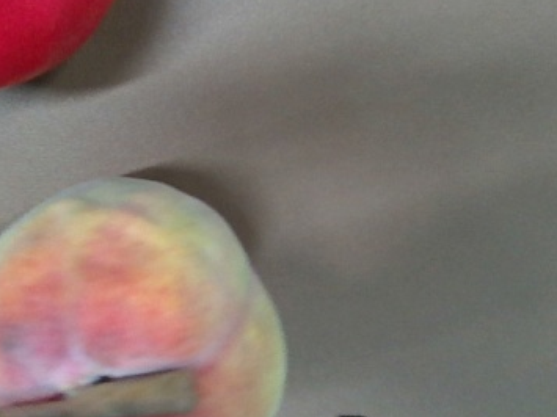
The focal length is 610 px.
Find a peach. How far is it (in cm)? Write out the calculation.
Location: (123, 279)
Edge pixels: (41, 399), (249, 260)
Size in the image = √((249 - 41)² + (399 - 260)²) = 250 px
True size ≈ 5.4 cm
Depth = focal length × true size / size in the image = 610 × 5.4 / 250 = 13.2 cm
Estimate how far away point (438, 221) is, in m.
0.178
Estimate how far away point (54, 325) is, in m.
0.125
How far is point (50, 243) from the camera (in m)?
0.129
